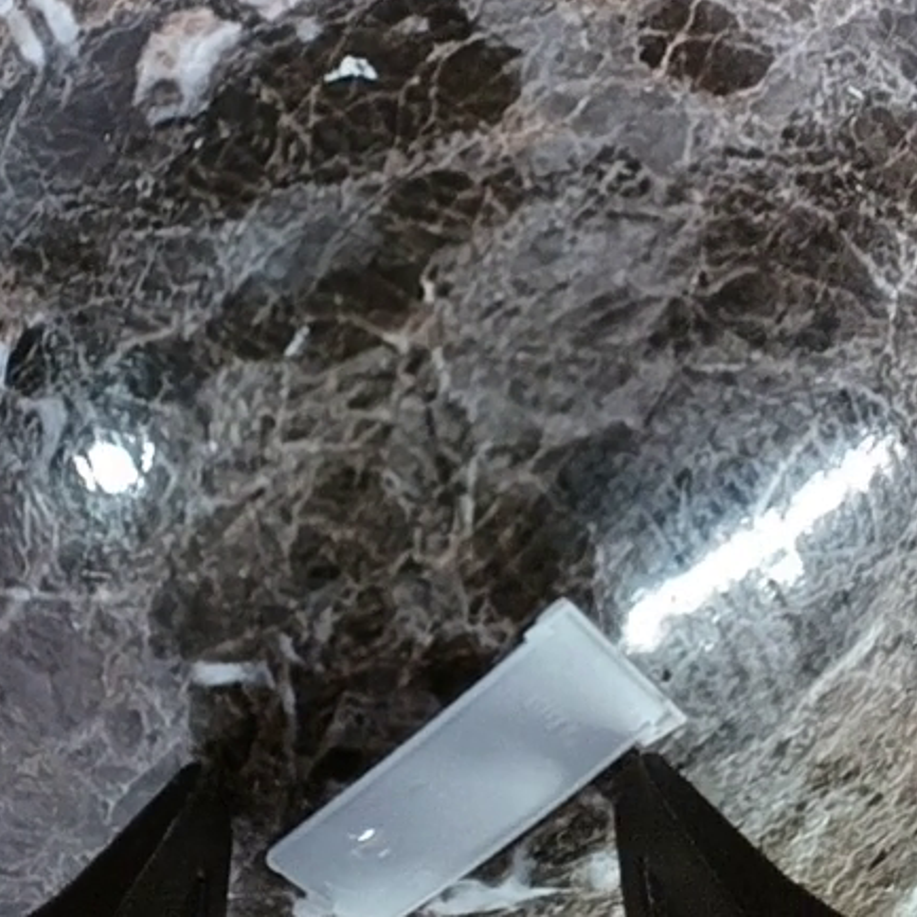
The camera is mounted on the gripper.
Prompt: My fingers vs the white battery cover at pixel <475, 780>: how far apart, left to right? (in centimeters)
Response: Right by 0.7 centimetres.

